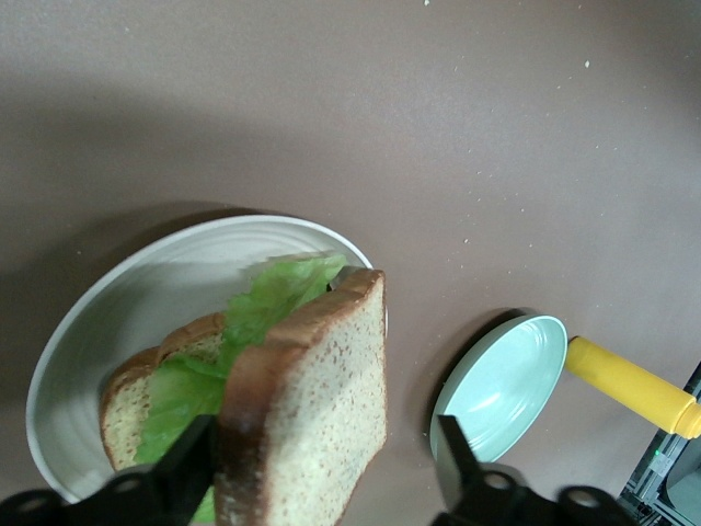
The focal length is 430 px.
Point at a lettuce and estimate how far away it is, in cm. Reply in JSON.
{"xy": [186, 386], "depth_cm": 21.3}
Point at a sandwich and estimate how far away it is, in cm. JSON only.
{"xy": [286, 366], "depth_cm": 13.5}
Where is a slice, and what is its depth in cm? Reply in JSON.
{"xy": [302, 415], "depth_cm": 14.0}
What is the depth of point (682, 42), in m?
0.410
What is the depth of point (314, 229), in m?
0.244
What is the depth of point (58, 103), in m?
0.168
